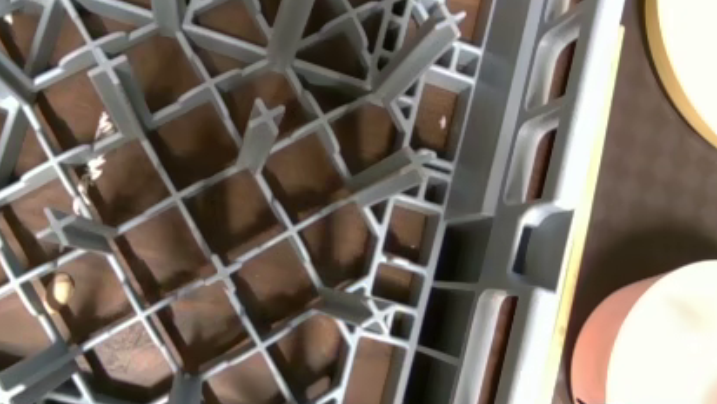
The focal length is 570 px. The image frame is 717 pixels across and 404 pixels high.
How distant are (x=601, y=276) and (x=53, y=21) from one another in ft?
0.986

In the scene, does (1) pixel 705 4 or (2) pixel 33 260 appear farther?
(1) pixel 705 4

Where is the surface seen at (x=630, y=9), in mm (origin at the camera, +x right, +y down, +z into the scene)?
(149, -105, 334)

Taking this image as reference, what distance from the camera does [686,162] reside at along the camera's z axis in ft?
1.096

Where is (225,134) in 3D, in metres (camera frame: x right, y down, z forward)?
(-0.064, -0.032, 0.267)

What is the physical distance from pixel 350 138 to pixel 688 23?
20.0 cm

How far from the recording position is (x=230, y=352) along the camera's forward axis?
257mm

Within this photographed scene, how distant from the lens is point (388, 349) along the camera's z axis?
0.914ft

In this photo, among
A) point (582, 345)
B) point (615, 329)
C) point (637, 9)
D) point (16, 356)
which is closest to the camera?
point (16, 356)

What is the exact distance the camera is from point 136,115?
0.225 meters

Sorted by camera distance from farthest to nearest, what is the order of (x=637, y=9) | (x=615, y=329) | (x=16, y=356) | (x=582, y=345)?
1. (x=637, y=9)
2. (x=582, y=345)
3. (x=615, y=329)
4. (x=16, y=356)

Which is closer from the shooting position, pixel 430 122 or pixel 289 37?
pixel 289 37

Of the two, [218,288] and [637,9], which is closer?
[218,288]

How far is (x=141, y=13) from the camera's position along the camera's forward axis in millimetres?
257

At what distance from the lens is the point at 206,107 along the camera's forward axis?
266 millimetres

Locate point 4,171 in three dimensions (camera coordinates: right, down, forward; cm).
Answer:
(-15.6, -1.4, 23.6)

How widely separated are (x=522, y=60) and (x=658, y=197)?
0.131m

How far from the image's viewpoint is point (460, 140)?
0.290m

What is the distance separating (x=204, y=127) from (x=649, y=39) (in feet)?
0.793

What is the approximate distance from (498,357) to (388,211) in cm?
8.7

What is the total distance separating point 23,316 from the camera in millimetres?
236

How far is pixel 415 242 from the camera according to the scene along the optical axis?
28.6cm

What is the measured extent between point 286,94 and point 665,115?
0.213 meters
